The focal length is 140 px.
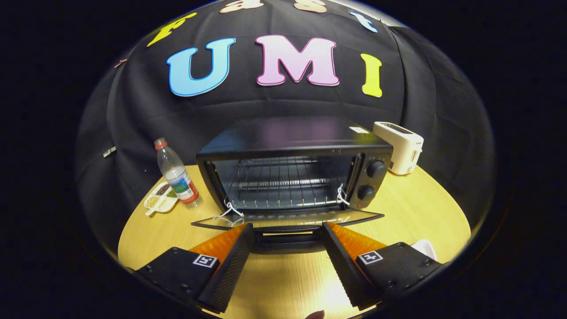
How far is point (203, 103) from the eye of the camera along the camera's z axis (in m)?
0.523

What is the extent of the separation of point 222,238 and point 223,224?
0.203 m

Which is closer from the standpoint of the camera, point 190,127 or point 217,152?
point 217,152

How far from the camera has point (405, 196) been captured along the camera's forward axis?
0.312 m

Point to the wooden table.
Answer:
(421,212)

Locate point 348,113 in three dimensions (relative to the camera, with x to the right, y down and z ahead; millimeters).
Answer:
(317, -289, 657)

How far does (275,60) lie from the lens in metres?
0.462

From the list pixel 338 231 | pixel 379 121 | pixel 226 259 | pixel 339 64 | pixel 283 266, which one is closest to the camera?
pixel 226 259

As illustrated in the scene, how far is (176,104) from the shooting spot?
1.574 feet

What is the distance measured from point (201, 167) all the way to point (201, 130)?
51.0cm

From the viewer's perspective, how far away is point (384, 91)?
59.8 cm

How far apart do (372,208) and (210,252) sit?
1.179 feet

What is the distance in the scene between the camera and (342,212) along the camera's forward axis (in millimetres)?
286

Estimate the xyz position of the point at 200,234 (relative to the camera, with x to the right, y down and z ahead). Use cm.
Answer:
(-20.1, 19.4, 24.1)

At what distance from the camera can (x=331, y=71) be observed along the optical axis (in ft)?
1.686

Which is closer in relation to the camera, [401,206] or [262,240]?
[262,240]

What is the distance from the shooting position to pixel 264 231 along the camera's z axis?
141 millimetres

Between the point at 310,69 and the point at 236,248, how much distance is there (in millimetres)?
705
